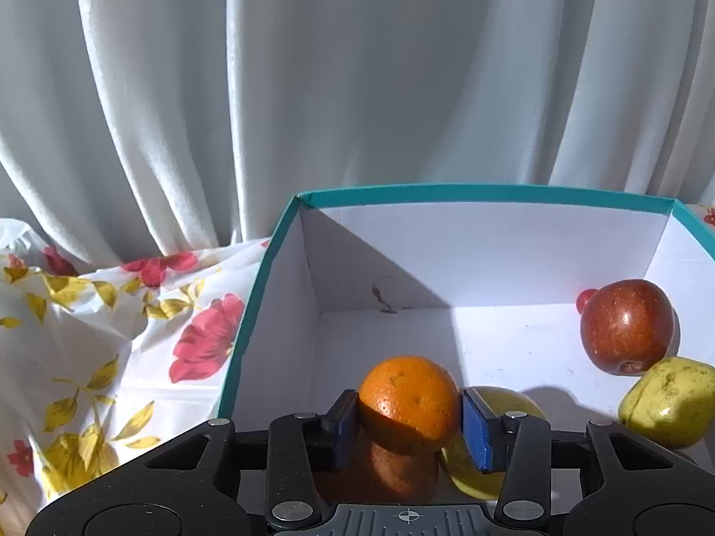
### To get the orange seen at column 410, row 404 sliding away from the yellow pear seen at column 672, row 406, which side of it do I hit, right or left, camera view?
right

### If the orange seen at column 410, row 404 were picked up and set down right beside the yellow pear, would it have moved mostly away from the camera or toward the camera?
away from the camera

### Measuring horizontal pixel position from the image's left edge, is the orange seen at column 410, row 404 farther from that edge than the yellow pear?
no

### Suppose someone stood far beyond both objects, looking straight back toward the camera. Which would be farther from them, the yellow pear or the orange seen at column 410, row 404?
the orange

